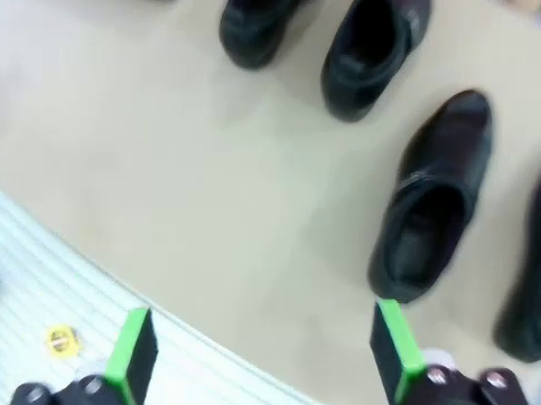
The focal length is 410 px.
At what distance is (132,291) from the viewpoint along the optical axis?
61.5cm

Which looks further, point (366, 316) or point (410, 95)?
point (410, 95)

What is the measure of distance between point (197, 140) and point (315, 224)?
0.578ft

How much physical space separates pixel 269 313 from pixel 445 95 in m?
0.340

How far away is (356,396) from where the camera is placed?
420 millimetres

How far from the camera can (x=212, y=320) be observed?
1.493ft

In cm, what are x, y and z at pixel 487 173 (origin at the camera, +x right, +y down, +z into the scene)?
(26.3, -3.4, 44.5)

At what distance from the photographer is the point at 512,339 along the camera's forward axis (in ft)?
1.210

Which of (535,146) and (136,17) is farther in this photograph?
(136,17)

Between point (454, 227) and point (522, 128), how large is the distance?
0.216m

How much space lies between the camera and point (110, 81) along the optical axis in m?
0.523

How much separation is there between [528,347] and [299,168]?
326mm

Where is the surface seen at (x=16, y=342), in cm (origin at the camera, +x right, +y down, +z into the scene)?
(-47.1, 26.4, 62.3)

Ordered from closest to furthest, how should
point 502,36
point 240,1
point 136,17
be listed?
point 240,1 < point 502,36 < point 136,17

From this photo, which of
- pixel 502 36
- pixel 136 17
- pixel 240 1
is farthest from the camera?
pixel 136 17

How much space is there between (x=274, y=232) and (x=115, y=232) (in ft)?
0.657

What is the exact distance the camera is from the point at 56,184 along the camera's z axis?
508 millimetres

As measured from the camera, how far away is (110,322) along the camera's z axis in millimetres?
610

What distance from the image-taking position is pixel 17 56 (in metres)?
0.558

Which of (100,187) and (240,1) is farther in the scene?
(100,187)

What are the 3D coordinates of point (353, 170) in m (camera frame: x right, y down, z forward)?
(0.096, -0.037, 0.465)

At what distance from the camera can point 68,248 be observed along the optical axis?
2.101ft

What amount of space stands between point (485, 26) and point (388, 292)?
39.4 centimetres
